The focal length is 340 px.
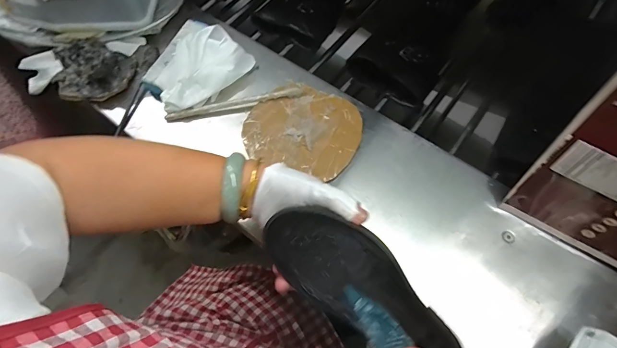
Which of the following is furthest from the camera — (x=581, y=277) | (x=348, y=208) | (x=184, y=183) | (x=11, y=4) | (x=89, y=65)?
(x=11, y=4)

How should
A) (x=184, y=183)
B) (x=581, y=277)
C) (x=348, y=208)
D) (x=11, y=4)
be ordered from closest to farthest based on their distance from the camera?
(x=348, y=208) → (x=184, y=183) → (x=581, y=277) → (x=11, y=4)

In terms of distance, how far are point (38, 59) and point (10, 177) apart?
414 millimetres

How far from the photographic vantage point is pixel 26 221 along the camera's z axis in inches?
9.16

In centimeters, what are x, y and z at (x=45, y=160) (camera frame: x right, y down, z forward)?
(-21.3, -1.1, 27.5)

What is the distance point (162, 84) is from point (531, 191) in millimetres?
491

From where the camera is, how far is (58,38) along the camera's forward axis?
540 millimetres

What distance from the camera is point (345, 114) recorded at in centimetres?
47.6

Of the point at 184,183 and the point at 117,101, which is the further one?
the point at 117,101

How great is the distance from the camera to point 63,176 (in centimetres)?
27.5

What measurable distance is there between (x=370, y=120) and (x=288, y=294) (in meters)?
0.29

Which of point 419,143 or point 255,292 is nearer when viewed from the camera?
point 419,143

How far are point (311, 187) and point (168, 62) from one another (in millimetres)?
347

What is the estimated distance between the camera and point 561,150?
317 mm

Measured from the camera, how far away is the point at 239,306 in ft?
1.62

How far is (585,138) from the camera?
0.967 feet

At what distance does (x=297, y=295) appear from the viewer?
0.52 meters

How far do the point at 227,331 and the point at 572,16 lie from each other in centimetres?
69.1

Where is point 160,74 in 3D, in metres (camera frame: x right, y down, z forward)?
(-0.215, -0.145, 0.495)

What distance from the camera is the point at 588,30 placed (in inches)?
20.84

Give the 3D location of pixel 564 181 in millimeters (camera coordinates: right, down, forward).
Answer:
(253, 8, 336)

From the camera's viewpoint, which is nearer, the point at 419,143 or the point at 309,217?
the point at 309,217

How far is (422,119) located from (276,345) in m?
0.38
